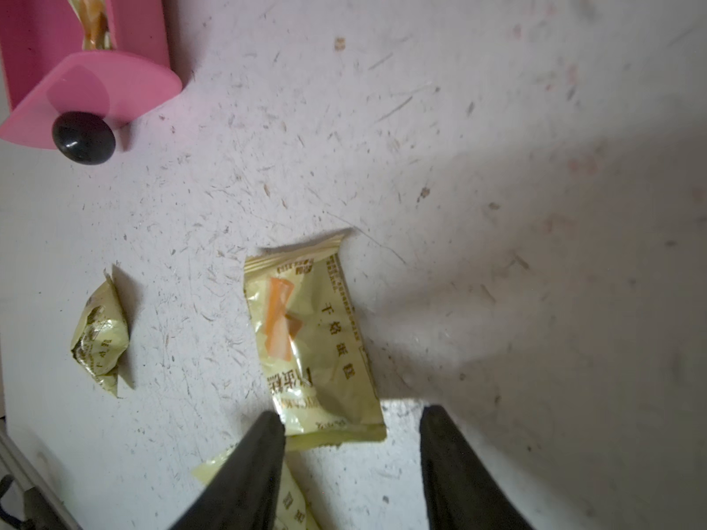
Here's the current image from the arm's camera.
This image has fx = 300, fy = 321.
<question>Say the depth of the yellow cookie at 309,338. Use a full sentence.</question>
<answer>Measured from the camera, the yellow cookie at 309,338 is 11.2 centimetres away.</answer>
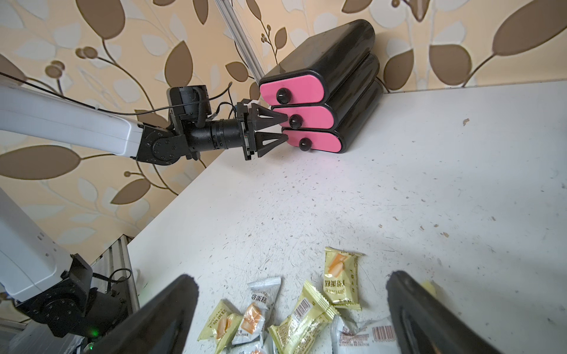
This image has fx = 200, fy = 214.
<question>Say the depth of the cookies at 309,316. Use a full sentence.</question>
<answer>Measured from the camera, the cookies at 309,316 are 23.9 centimetres away.</answer>
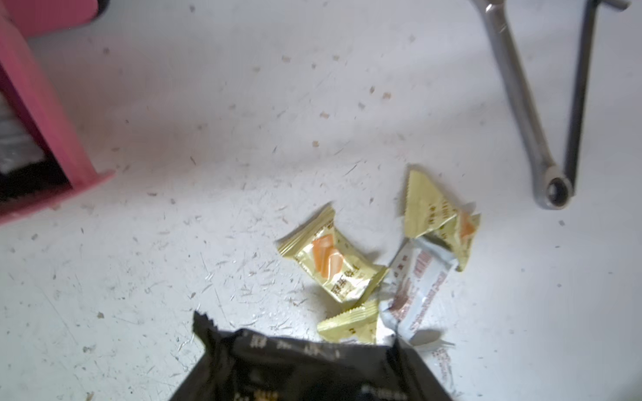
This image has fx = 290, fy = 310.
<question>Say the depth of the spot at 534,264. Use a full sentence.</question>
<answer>Measured from the camera, the spot at 534,264 is 28.8 centimetres away.</answer>
